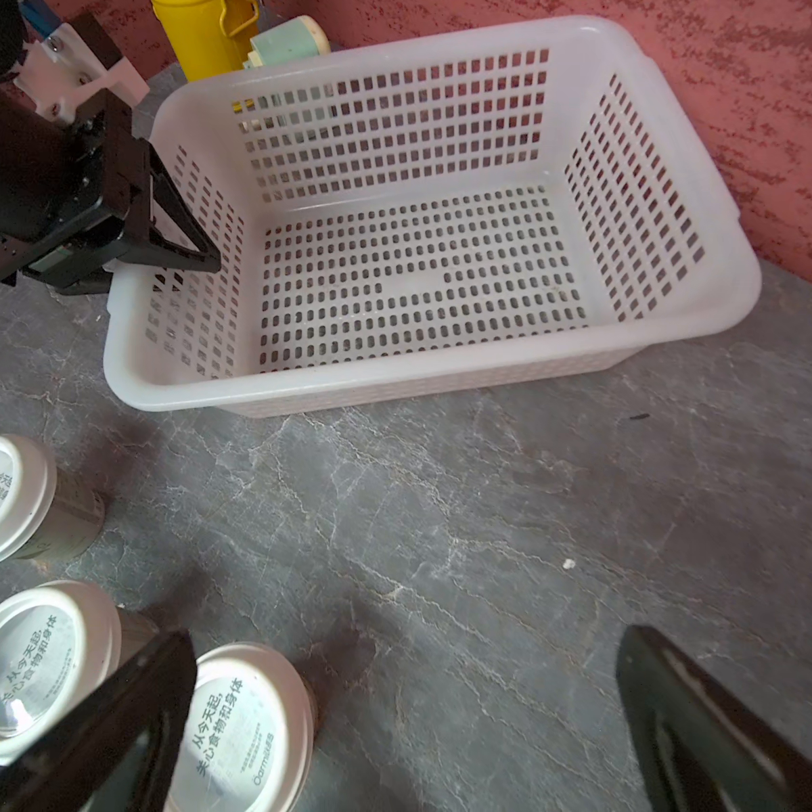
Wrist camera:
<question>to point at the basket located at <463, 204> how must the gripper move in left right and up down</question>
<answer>Right 5.3 cm, up 5.1 cm</answer>
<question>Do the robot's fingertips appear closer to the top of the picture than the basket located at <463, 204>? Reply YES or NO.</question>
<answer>NO</answer>
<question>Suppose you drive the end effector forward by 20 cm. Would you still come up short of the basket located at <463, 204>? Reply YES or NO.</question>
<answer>YES</answer>
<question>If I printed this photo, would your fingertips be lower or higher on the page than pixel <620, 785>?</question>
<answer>Higher</answer>
